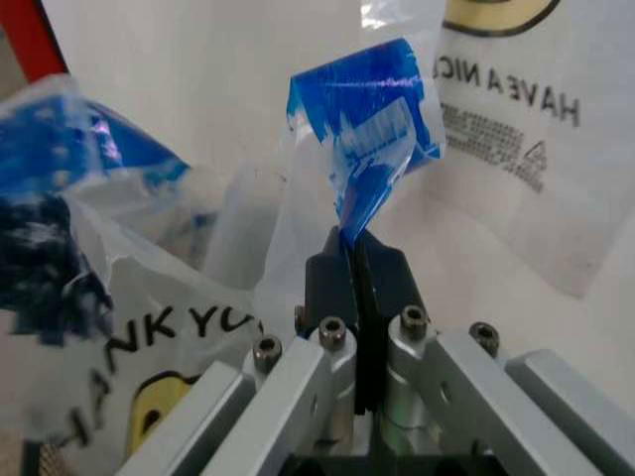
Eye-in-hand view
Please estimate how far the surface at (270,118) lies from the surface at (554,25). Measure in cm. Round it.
33 cm

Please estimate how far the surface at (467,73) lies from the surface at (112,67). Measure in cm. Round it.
62 cm

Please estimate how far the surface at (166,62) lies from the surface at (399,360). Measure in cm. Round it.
56 cm

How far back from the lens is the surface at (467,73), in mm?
299 mm

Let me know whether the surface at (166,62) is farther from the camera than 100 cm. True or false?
false

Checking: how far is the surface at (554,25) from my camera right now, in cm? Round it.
24 cm

